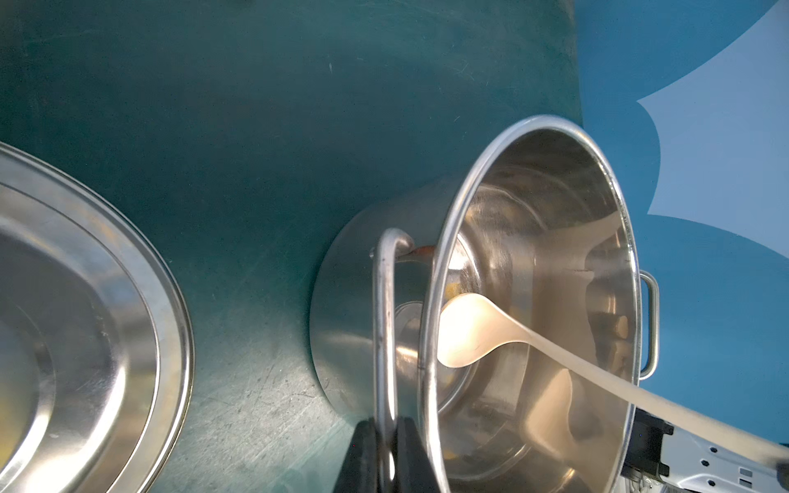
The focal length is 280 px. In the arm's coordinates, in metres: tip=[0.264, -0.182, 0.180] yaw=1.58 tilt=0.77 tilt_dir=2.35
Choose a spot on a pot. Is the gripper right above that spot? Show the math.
Pot: at (519, 230)
Where the gripper would land: (278, 327)
Gap right in the image ≈ 0.230 m
Gap up in the image ≈ 0.083 m
Image right, in the arm's axes = (cos(yaw), sin(yaw)) = (cos(1.58), sin(1.58)) = (-0.009, 1.000)
Image up, in the arm's axes = (-sin(yaw), cos(yaw)) = (-1.000, -0.009)
Move = gap right * image right + gap up * image up = 0.230 * (-0.009, 1.000) + 0.083 * (-1.000, -0.009) = (-0.085, 0.229) m
Goal = tip + move = (0.264, -0.182) + (-0.085, 0.229) = (0.179, 0.047) m
Length of the move = sqrt((-0.085)^2 + 0.229^2) = 0.244 m
Lined up (within 0.02 m)? 0.244 >= 0.02, so no
